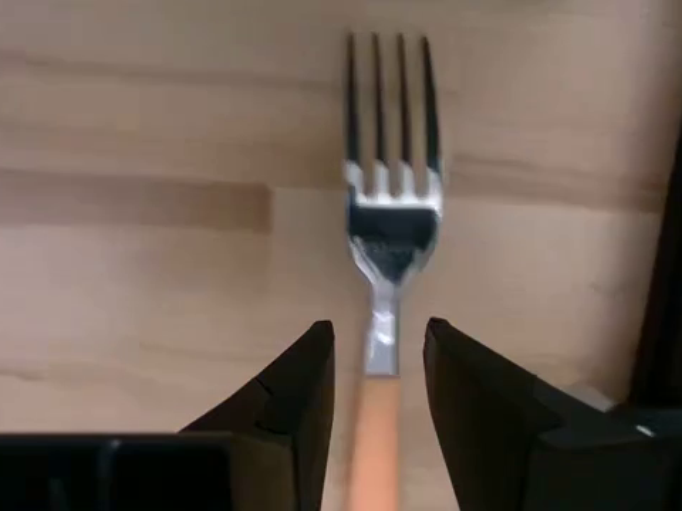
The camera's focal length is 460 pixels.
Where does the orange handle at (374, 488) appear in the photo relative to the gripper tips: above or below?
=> below
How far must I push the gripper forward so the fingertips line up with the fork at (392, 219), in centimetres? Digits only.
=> 2.1
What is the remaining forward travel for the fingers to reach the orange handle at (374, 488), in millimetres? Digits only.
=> 13
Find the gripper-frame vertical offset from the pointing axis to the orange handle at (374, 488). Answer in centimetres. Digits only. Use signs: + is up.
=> -6.2
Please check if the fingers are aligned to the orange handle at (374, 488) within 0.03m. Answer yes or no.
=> no
